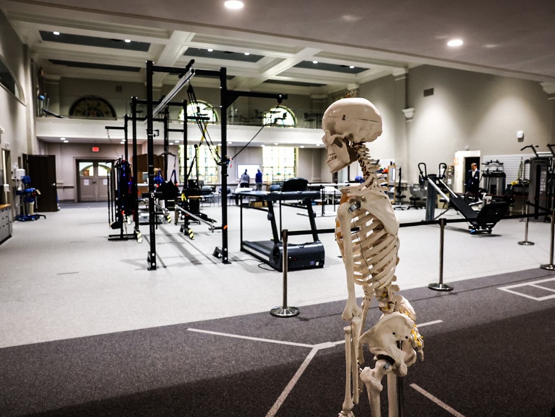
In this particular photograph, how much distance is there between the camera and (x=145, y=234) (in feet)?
31.4

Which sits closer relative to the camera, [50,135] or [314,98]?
[50,135]

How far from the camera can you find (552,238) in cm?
551

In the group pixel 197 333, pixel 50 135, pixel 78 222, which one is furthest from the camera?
pixel 50 135

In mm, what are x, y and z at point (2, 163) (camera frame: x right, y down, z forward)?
(-7067, -1149, 10924)

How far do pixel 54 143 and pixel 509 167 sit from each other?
19.5m

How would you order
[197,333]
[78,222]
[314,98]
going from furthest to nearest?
1. [314,98]
2. [78,222]
3. [197,333]

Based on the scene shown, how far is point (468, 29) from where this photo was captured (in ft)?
15.4

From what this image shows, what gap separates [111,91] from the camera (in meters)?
20.8

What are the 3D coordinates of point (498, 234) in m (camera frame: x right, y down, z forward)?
(4.82, 0.56, 8.93)

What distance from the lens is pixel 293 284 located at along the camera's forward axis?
5.13 m

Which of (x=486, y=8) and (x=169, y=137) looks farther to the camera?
(x=169, y=137)

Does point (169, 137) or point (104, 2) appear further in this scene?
point (169, 137)

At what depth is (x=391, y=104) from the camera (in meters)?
18.3

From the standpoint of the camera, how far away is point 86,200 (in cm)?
2102

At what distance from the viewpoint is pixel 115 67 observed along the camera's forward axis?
20020 millimetres

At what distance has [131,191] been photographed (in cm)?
890

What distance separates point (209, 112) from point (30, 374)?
2044cm

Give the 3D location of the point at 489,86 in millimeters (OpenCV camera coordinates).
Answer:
(7077, -4072, 13636)

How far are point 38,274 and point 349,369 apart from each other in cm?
535

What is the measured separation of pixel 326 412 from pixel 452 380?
3.08ft

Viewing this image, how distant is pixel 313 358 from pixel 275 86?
2129cm

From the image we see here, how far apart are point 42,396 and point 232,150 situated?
1995cm
